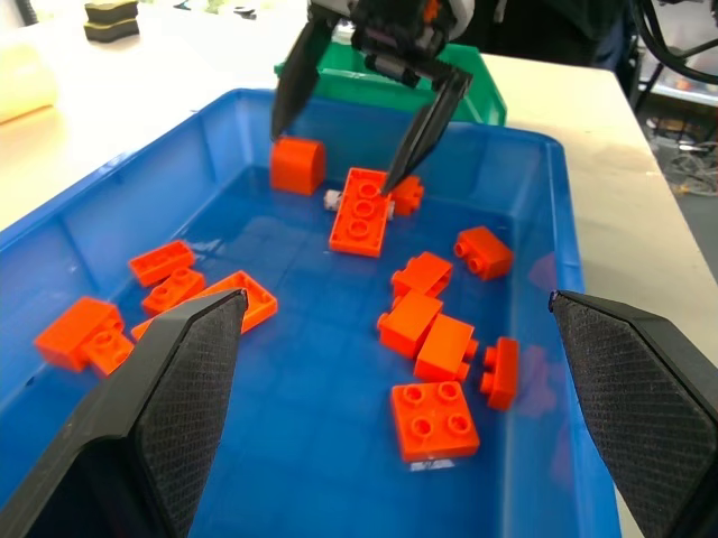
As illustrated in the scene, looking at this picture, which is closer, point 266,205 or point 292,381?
point 292,381

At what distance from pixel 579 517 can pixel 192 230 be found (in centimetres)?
25.3

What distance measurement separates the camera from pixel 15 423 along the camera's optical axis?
0.182 meters

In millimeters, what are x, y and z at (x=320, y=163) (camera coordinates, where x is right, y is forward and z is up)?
(-27, 318, 80)

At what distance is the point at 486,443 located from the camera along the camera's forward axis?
18.4cm

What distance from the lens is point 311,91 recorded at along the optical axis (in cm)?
27.9

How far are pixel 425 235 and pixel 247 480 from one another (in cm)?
18.0

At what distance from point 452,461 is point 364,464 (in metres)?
0.036

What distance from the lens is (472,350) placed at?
0.679 ft

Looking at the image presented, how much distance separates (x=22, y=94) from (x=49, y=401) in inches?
14.82

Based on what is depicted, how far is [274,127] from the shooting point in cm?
27.1

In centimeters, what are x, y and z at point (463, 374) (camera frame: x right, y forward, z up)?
(4.7, 19.7, -4.5)

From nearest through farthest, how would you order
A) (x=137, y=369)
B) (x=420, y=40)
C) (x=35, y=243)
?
(x=137, y=369) < (x=35, y=243) < (x=420, y=40)

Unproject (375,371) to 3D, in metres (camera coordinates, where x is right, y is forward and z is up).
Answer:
(0.008, 0.209, -0.046)

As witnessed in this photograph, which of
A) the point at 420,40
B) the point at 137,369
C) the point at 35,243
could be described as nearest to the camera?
the point at 137,369

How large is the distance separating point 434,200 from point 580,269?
14.6cm

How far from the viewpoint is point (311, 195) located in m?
0.318

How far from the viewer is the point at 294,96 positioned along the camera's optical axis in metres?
0.265

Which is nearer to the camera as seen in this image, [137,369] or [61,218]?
[137,369]

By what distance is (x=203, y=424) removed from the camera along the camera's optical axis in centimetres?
7.6

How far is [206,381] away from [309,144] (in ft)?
0.827

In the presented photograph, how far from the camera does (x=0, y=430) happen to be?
180 mm

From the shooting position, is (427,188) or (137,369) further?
(427,188)
